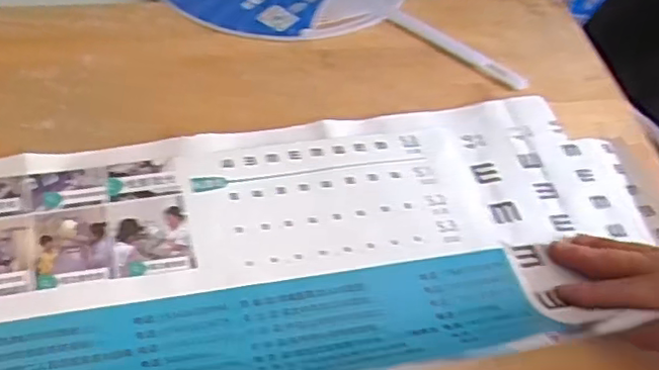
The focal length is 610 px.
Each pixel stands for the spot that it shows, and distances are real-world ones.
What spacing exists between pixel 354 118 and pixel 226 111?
0.089m

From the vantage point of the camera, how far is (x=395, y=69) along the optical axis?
0.479m

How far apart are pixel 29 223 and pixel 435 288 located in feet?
0.794

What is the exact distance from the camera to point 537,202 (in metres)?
0.424

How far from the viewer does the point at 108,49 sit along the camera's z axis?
0.439 metres

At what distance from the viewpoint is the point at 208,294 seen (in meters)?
0.334

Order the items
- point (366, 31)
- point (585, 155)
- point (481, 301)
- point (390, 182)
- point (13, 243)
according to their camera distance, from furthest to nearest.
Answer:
1. point (366, 31)
2. point (585, 155)
3. point (390, 182)
4. point (481, 301)
5. point (13, 243)

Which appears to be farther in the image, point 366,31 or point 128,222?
point 366,31

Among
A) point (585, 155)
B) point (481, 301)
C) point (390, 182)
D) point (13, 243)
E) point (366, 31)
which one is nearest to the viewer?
point (13, 243)

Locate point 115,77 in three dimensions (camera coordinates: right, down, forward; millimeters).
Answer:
(-152, -77, 422)

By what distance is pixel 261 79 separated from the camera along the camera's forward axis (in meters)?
0.452

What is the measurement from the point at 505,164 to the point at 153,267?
0.243m

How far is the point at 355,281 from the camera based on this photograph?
14.25 inches

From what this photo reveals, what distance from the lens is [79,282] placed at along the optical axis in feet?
1.048

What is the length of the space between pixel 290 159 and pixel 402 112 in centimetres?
9.6

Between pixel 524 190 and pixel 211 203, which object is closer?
pixel 211 203

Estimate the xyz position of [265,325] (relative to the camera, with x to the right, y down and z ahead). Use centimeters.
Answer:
(-3.6, 7.8, 33.2)

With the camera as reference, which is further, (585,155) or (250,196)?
(585,155)

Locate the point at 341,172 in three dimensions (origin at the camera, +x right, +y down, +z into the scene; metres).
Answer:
(0.005, -0.007, 0.404)

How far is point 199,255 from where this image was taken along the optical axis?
348 millimetres

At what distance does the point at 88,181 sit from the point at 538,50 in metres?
0.359

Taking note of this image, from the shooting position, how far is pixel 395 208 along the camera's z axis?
397mm

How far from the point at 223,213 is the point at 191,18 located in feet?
0.613
